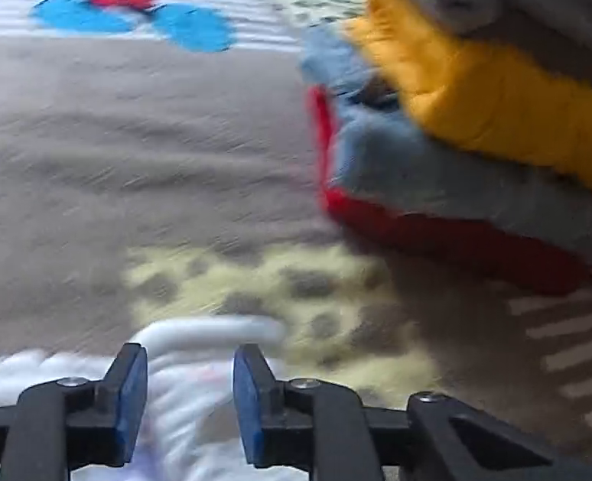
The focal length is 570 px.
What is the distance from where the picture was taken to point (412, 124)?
0.989 ft

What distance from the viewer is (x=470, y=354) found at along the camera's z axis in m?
0.295

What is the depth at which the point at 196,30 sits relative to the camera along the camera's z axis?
493 millimetres

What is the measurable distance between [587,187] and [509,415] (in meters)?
0.147

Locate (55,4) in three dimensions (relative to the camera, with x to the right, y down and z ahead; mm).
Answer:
(-214, -219, 457)

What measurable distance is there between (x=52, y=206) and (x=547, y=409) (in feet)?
0.932

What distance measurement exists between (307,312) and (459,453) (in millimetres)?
203

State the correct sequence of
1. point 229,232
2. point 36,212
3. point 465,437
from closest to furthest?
point 465,437, point 36,212, point 229,232

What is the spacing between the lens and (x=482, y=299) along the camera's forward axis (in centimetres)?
33.3

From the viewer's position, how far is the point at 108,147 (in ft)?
1.035

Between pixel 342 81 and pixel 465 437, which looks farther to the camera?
pixel 342 81

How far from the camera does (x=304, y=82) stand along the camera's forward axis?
1.540 ft

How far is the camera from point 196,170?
0.329 m

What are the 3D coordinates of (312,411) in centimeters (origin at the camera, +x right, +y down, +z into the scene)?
(0.4, 3.1, 9.9)

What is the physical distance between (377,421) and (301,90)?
0.388m

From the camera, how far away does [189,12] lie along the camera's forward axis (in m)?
0.521

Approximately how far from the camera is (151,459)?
0.173 m

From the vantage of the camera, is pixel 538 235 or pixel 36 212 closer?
pixel 36 212

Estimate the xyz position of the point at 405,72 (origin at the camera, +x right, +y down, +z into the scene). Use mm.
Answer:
(65, -95, 313)

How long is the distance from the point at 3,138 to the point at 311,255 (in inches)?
7.41

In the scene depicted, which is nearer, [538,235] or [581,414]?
[581,414]

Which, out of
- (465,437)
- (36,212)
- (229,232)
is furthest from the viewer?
(229,232)

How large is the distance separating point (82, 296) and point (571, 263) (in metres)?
0.303
